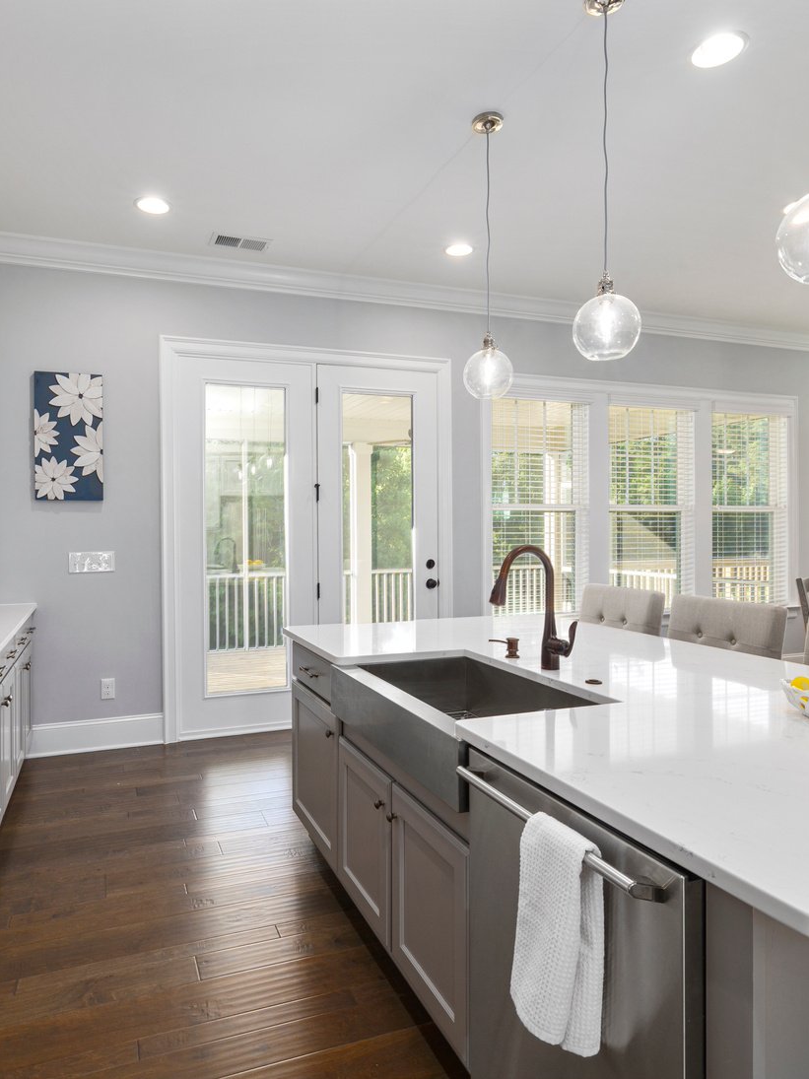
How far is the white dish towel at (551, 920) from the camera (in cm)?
107.2
